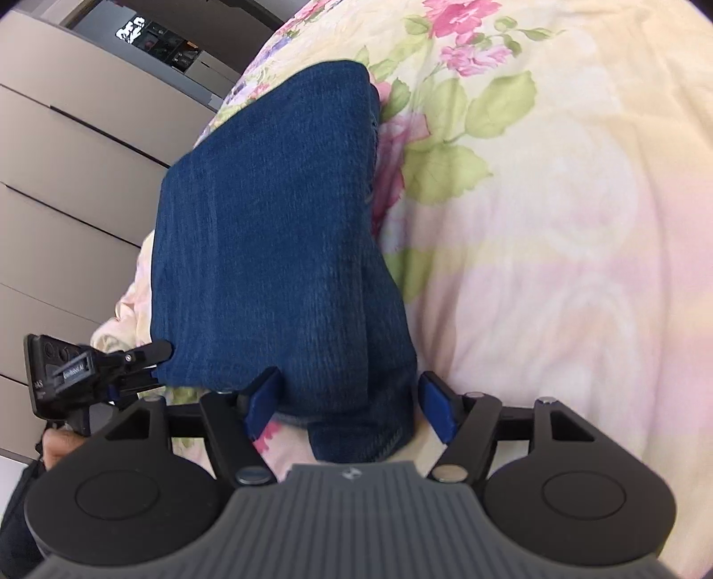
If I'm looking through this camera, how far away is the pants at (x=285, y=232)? About 14.7 centimetres
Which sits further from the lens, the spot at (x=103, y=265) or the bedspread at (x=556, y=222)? The spot at (x=103, y=265)
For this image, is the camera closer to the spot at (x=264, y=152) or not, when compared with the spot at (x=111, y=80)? Yes
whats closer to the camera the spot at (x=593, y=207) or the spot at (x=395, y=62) The spot at (x=593, y=207)
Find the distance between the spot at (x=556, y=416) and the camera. About 7.3 centimetres
